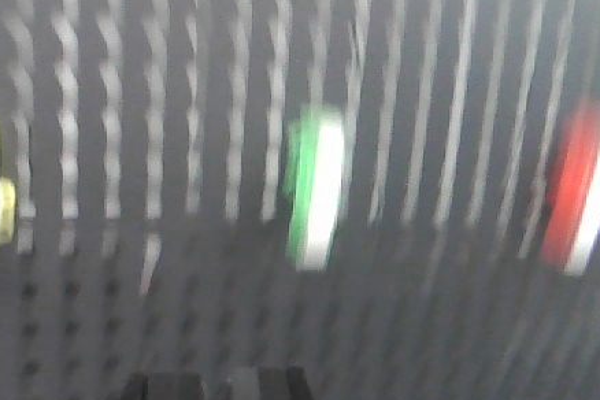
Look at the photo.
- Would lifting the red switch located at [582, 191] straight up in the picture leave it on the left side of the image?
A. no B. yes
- A
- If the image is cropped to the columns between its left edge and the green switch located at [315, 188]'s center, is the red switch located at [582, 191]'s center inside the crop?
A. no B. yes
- A
